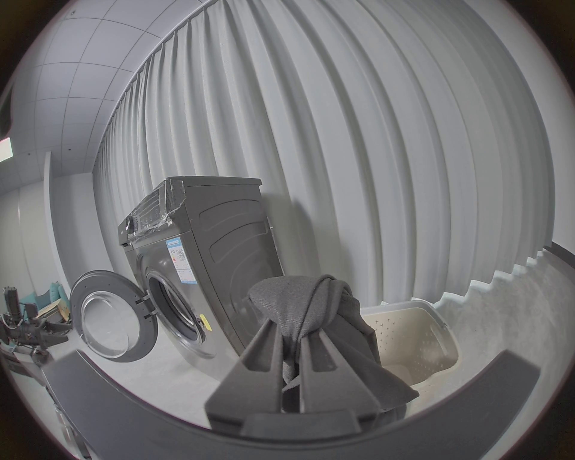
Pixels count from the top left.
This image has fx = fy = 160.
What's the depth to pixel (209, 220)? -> 37 centimetres from the camera.
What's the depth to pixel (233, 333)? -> 36 centimetres from the camera.
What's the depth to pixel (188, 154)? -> 92 centimetres from the camera.
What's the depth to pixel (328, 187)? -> 75 centimetres from the camera.
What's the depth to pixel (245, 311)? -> 42 centimetres from the camera.
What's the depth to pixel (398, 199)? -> 60 centimetres from the camera.
